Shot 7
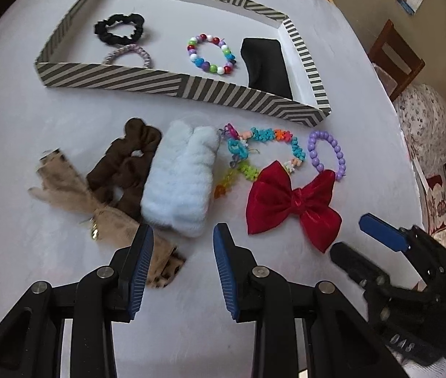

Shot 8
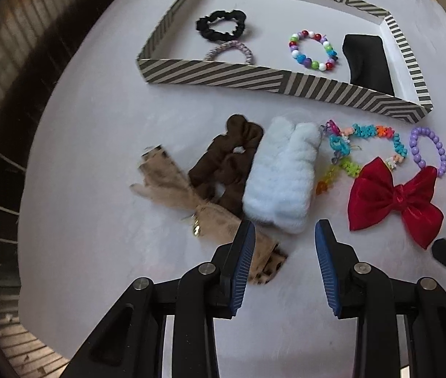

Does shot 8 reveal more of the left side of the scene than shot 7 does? Yes
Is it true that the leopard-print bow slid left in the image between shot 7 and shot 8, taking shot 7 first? No
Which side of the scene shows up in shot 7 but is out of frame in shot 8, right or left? Right
